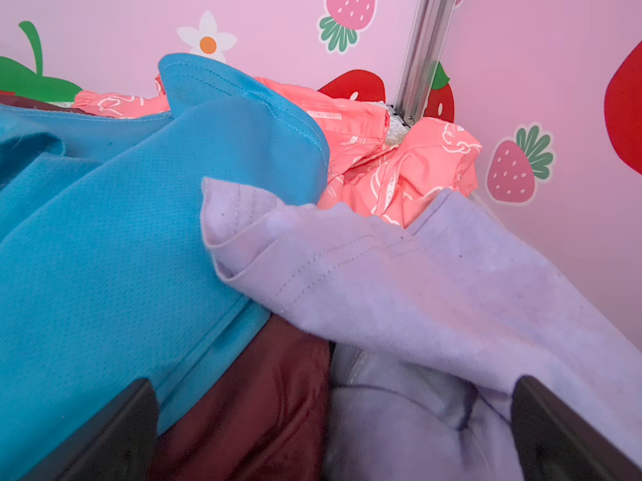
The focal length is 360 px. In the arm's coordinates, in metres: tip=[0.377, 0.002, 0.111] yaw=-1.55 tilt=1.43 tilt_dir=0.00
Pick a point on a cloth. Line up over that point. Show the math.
Cloth: at (237, 460)
Spot straight below the gripper: (312, 479)
Offset right in the picture ≈ -0.024 m
Offset up in the picture ≈ -0.001 m
Picture right, in the arm's axes = (cos(yaw), sin(yaw)) = (cos(-1.55), sin(-1.55)) = (0.021, -1.000)
Picture up, in the arm's axes = (-sin(yaw), cos(yaw)) = (1.000, 0.021)
Move = offset right * picture right + offset up * picture up = -0.024 * (0.021, -1.000) + (-0.001) * (1.000, 0.021) = (-0.002, 0.024) m
Target = tip + move = (0.377, 0.002) + (-0.002, 0.024) = (0.375, 0.026) m
Distance to move = sqrt((-0.002)^2 + 0.024^2) = 0.024 m
Lined up before moving (within 0.02 m)? 0.024 >= 0.02, so no
